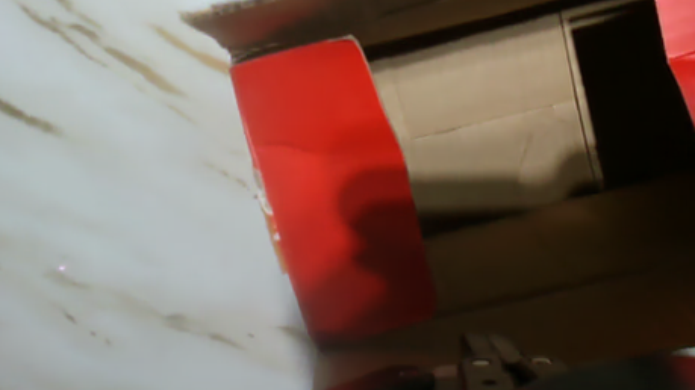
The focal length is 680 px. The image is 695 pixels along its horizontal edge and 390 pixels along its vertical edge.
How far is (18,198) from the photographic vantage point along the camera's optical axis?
42.2 cm

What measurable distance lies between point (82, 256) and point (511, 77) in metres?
0.280

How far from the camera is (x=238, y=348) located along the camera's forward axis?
17.09 inches

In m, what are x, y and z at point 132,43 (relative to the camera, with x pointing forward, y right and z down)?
(0.403, -0.125, -0.088)

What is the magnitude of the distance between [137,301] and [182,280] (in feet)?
0.104

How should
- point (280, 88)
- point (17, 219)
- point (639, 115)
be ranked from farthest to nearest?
point (17, 219)
point (639, 115)
point (280, 88)

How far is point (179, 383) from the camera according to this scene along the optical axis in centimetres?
44.0

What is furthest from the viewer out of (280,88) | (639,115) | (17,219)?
(17,219)

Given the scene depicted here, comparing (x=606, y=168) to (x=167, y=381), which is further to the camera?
(x=167, y=381)

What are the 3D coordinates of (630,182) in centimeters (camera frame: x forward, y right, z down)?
(40.2, 16.8, -0.8)

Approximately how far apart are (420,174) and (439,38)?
80 mm

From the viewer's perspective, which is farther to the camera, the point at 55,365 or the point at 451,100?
the point at 55,365

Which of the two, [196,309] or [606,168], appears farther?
[196,309]

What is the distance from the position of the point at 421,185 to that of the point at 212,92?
0.135 m

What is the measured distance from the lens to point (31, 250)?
428 mm

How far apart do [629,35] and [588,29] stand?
0.024 m

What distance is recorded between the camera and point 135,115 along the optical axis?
41.1cm

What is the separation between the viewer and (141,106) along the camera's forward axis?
0.409 metres

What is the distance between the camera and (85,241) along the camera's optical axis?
426 millimetres

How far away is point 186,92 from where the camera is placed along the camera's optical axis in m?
0.407

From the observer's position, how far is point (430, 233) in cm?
41.2

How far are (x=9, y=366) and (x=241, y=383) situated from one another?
5.74 inches

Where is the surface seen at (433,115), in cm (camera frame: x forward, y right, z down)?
(40.0, 5.1, -4.7)
